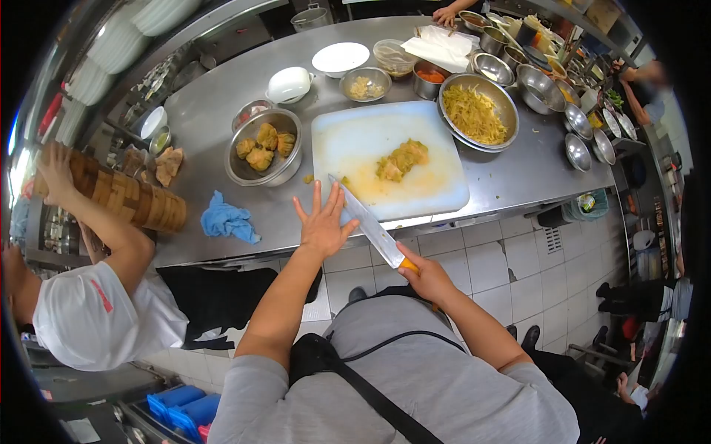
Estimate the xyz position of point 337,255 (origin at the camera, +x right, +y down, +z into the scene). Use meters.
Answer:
(-0.085, 0.191, 1.443)

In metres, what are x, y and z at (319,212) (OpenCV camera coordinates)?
(-0.073, -0.030, 0.523)

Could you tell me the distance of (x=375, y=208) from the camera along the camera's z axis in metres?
0.552

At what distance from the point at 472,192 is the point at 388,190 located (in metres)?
0.242

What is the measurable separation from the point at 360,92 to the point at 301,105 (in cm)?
19.9

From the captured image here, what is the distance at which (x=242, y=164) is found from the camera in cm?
59.0

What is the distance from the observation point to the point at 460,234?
137.7cm

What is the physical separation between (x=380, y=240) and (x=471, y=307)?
0.847 feet

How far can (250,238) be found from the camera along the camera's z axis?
596mm

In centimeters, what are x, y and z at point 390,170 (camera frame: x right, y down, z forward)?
(9.7, -13.4, 54.7)

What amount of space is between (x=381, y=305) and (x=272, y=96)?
714 mm

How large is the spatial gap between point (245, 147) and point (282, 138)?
0.113m

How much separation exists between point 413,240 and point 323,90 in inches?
40.33

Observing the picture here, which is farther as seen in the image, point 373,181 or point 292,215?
point 292,215

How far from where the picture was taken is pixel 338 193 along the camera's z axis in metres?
0.537

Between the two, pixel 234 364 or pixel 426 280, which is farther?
pixel 426 280

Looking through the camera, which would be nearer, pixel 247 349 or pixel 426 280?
pixel 247 349

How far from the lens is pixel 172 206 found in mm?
620

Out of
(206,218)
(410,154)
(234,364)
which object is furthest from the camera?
(206,218)

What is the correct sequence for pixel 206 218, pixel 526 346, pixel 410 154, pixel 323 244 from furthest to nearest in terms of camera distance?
pixel 526 346, pixel 206 218, pixel 410 154, pixel 323 244

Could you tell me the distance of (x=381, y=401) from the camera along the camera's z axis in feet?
0.644

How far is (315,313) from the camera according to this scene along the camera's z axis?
142.2 centimetres

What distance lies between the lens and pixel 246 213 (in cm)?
62.4
